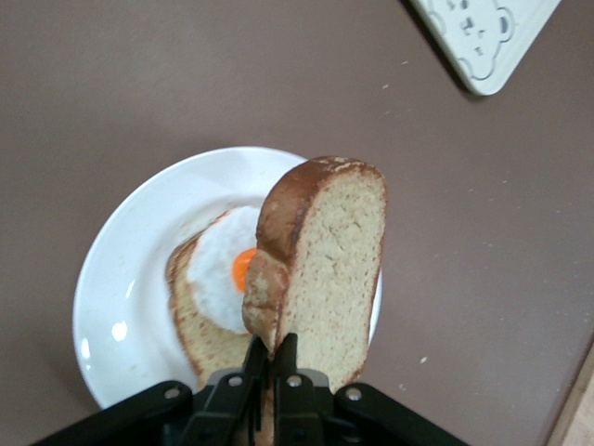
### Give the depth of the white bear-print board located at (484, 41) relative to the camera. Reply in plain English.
The camera depth at the white bear-print board located at (484, 41) is 378 mm.

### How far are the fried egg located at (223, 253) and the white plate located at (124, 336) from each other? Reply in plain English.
As the crow flies, the fried egg located at (223, 253) to the white plate located at (124, 336) is 84 mm.

